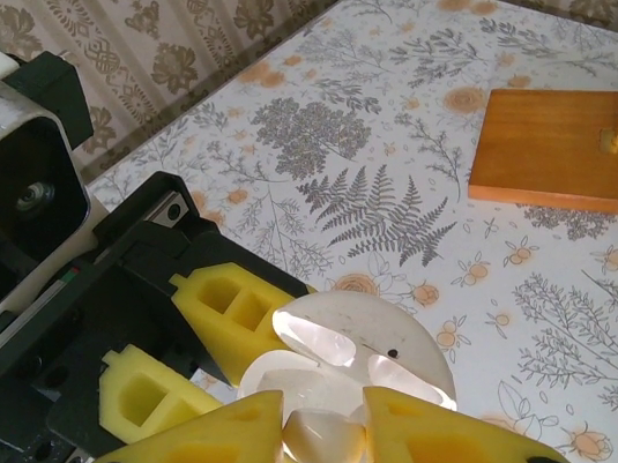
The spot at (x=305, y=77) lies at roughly 55.7 cm from the camera.
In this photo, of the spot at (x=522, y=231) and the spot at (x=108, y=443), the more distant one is the spot at (x=522, y=231).
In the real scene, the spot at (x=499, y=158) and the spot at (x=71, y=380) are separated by 36.1 cm, point to point.
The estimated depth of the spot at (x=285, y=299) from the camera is 13.1 cm.
